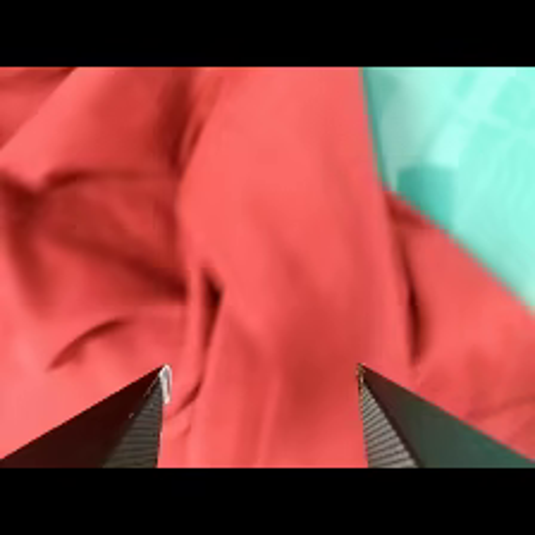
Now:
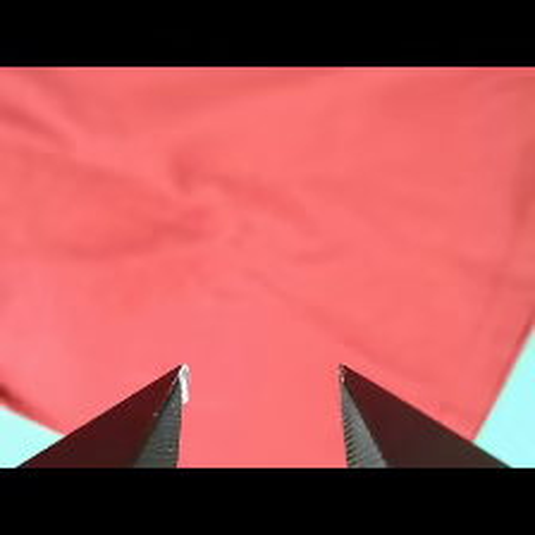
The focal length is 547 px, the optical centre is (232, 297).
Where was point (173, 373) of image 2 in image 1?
on the gripper
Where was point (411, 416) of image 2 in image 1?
on the gripper
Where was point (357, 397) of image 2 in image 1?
on the gripper
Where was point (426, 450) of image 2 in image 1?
on the gripper
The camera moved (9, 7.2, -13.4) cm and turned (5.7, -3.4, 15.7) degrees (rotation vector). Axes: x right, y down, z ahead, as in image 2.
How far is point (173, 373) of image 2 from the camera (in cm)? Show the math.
In image 1: it moves with the camera, so can't triangulate
Depth ≈ 16.0 cm
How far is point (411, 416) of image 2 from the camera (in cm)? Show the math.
In image 1: it moves with the camera, so can't triangulate
Depth ≈ 12.8 cm
